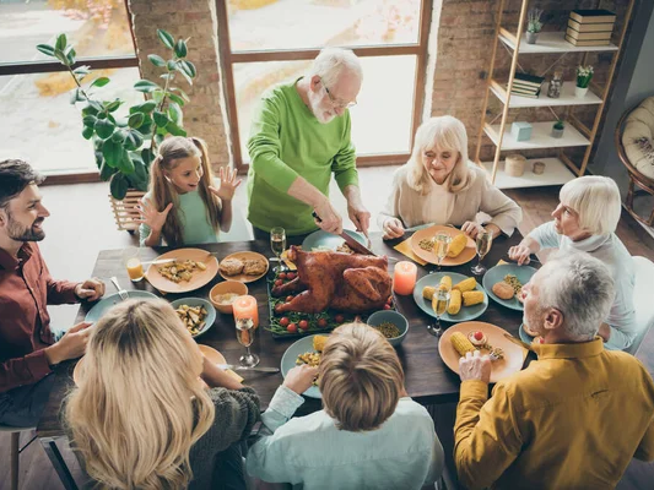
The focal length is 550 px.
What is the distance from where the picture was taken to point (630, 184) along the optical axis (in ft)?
14.5

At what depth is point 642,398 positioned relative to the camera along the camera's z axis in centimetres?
164

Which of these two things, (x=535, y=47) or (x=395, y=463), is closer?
(x=395, y=463)

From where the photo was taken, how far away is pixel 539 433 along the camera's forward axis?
5.34ft

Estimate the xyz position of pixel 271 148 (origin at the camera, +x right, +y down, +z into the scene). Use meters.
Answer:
(-0.25, -0.44, 2.52)

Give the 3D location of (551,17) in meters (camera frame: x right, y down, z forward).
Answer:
(1.79, -1.82, 4.38)

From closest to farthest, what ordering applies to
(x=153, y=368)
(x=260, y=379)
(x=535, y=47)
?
1. (x=153, y=368)
2. (x=260, y=379)
3. (x=535, y=47)

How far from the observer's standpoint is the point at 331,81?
2443 mm

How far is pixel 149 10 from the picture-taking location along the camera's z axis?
4008mm

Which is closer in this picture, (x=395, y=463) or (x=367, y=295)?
(x=395, y=463)

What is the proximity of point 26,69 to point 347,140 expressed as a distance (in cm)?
307

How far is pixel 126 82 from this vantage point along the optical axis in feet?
14.9

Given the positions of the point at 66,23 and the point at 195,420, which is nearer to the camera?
the point at 195,420

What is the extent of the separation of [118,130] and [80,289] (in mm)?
1564

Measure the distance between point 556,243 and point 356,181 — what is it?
1.06 meters

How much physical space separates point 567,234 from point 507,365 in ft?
2.41

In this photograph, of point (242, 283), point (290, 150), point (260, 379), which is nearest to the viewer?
point (260, 379)

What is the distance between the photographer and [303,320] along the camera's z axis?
7.08 ft

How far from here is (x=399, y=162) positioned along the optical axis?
526cm

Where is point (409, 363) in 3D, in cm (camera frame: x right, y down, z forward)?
(30, 43, 201)

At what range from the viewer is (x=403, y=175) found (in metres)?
2.91

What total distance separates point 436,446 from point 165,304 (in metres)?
1.03

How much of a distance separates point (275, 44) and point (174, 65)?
1.13 metres
